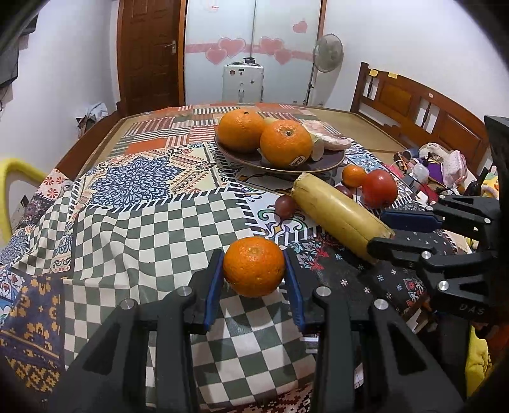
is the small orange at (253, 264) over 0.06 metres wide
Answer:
No.
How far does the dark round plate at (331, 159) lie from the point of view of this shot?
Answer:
0.260 metres.
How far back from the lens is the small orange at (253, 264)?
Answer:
0.100 metres.
